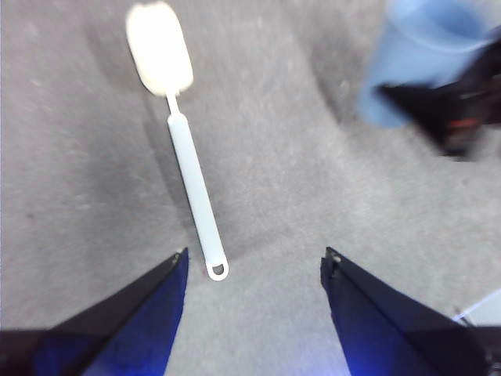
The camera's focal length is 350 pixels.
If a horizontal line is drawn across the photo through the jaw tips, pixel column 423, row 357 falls below it.
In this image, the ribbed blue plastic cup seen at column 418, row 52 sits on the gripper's right.
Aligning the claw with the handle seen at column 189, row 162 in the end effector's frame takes 66 mm left and 26 mm down.
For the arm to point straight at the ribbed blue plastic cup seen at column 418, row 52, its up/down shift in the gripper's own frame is 73 mm up.
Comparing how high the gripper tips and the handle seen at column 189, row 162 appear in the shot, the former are lower.
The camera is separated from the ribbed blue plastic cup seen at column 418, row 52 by 271 mm.
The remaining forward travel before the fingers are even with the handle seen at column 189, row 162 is 220 mm.
